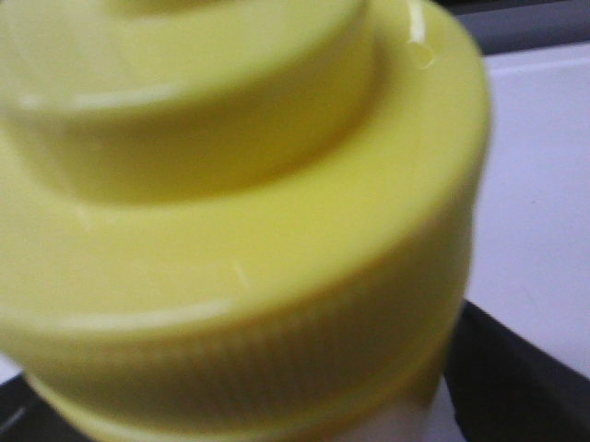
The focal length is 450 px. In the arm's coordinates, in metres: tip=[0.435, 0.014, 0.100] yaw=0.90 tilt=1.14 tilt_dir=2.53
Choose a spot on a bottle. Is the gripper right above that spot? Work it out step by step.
Bottle: pixel (238, 179)
Where the gripper would land: (331, 440)
Offset right in the picture ≈ -0.036 m
Offset up in the picture ≈ 0.113 m
Picture right, in the arm's axes = (cos(yaw), sin(yaw)) = (cos(0.90), sin(0.90)) = (0.622, 0.783)
Picture up, in the arm's axes = (-sin(yaw), cos(yaw)) = (-0.783, 0.622)
Move = offset right × picture right + offset up × picture up = -0.036 × (0.622, 0.783) + 0.113 × (-0.783, 0.622) = (-0.111, 0.042) m
Target = tip + move = (0.435, 0.014) + (-0.111, 0.042) = (0.324, 0.056) m
Distance to move = √((-0.111)² + 0.042²) = 0.119 m
Lined up (within 0.02 m)? 0.119 ≥ 0.02, so no
